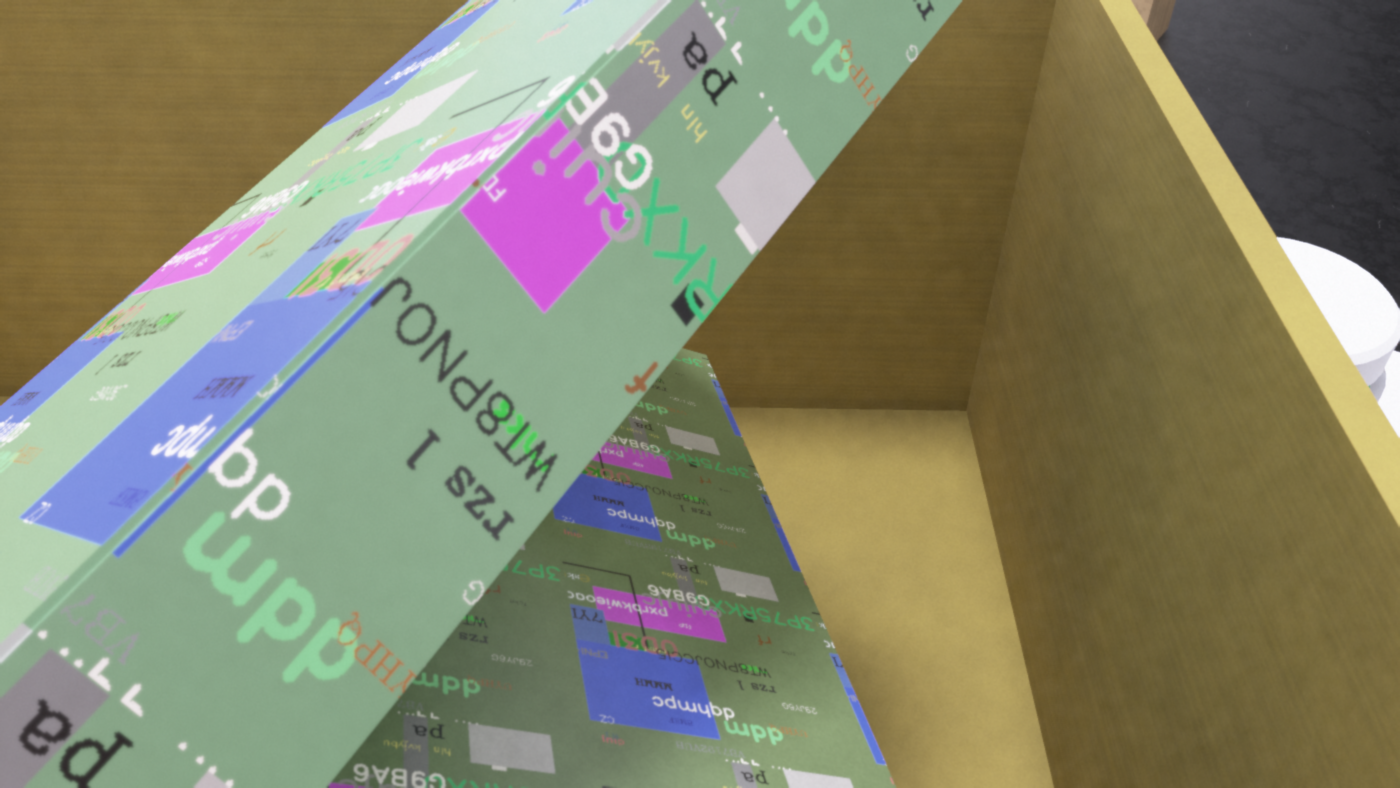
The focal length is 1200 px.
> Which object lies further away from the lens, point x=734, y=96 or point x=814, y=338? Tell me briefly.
Checking point x=734, y=96 against point x=814, y=338, the farther from the camera turns out to be point x=814, y=338.
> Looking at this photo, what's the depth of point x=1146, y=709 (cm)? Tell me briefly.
Point x=1146, y=709 lies at roughly 25.4 centimetres from the camera.
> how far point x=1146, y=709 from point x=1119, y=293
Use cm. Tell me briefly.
The direct distance between point x=1146, y=709 and point x=1119, y=293 works out to 9.2 centimetres.
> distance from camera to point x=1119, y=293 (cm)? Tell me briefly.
In camera coordinates, point x=1119, y=293 has a depth of 27.4 centimetres.
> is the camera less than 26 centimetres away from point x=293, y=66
No
